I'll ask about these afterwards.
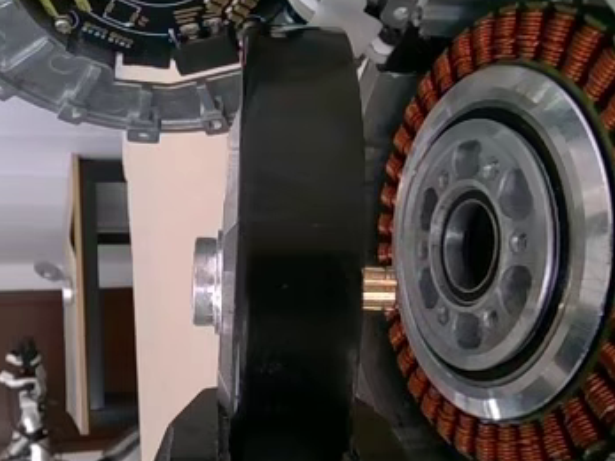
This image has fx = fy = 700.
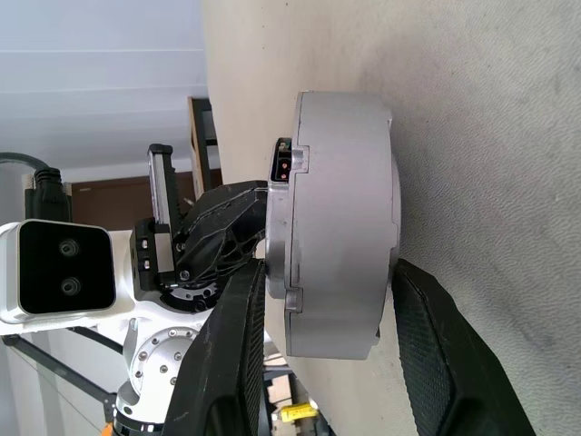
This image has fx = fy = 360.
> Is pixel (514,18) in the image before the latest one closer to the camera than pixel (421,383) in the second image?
no
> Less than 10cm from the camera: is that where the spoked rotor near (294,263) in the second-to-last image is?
yes
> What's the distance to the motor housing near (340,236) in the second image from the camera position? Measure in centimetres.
8.2cm
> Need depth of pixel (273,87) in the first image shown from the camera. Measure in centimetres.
8.5cm
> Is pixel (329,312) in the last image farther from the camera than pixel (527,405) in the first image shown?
no
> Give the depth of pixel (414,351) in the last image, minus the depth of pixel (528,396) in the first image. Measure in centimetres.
-3.8cm
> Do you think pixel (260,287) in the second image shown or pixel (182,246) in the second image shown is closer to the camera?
pixel (260,287) in the second image shown
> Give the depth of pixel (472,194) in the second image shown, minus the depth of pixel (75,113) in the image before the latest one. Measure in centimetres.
-4.8cm
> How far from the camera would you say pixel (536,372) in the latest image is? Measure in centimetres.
8.4cm
